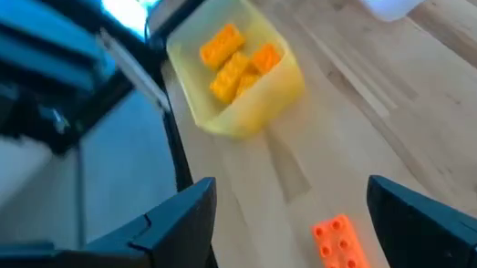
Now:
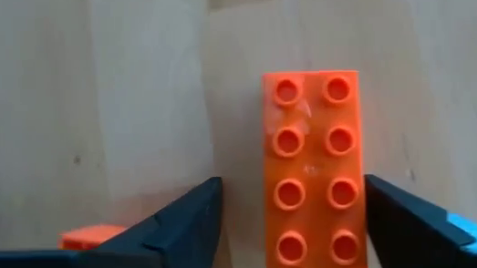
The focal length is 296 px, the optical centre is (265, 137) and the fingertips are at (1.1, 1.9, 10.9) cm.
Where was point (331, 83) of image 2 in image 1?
[333, 223]
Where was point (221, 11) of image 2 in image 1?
[291, 203]
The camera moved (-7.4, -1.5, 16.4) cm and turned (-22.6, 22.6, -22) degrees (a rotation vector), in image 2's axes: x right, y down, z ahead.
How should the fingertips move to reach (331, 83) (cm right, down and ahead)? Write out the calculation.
Match in image 1: (333, 223)
Lens distortion: small
With the camera's turn undone = (333, 223) rotated by (22.6, -22.6, 22) degrees = (202, 101)
Disparity in x = 202 − 331 = -129 px
Pixels from centre = 202 − 265 = -63 px
Depth = (focal length × move right − pixels from centre × move ahead) ÷ disparity = (296 × (-7.4) − (-63) × 16.4) ÷ (-129) = (-2190.4 − (-1033.2)) ÷ (-129) = -1157.2 ÷ (-129) = 9.0 cm
Right of the camera = (x − centre x) × depth ÷ focal length = (331 − 265) × 9.0 ÷ 296 = 2.0 cm
Down from the camera = (y − centre y) × depth ÷ focal length = (83 − 137) × 9.0 ÷ 296 = -1.6 cm
From the fingertips = (right, down, depth) − fingertips = (2.0, -1.6, 9.0) − (1.1, 1.9, 10.9) = (0.9, -3.5, -1.9) cm
Between the fingers? no
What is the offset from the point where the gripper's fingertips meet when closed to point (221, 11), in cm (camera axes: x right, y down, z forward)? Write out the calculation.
Match in image 1: (291, 203)
Lens distortion: small
With the camera's turn undone = (291, 203) rotated by (22.6, -22.6, 22) degrees = (168, 68)
Disparity in y = 68 − 11 = 57 px
Pixels from centre = 68 − 137 = -69 px
Depth = (focal length × move down − pixels from centre × move ahead) ÷ disparity = (296 × (-1.5) − (-69) × 16.4) ÷ 57 = (-444 − (-1131.6)) ÷ 57 = 687.6 ÷ 57 = 12.1 cm
Right of the camera = (x − centre x) × depth ÷ focal length = (221 − 265) × 12.1 ÷ 296 = -1.8 cm
Down from the camera = (y − centre y) × depth ÷ focal length = (11 − 137) × 12.1 ÷ 296 = -5.2 cm
From the fingertips = (right, down, depth) − fingertips = (-1.8, -5.2, 12.1) − (1.1, 1.9, 10.9) = (-2.9, -7.1, 1.2) cm
Between the fingers? no
